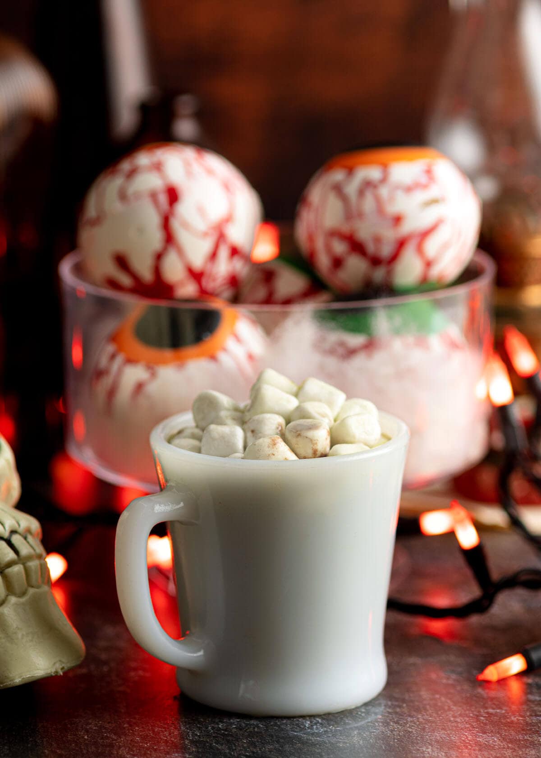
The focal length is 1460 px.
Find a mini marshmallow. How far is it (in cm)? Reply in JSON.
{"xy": [270, 450], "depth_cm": 47.6}
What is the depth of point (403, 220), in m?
0.566
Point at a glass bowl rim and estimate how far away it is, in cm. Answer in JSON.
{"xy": [192, 302], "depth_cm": 56.3}
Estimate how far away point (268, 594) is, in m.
0.487
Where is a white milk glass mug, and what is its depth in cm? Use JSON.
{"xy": [270, 572], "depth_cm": 48.5}
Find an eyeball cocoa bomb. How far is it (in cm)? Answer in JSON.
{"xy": [389, 220], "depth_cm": 56.6}
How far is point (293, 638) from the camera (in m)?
0.492
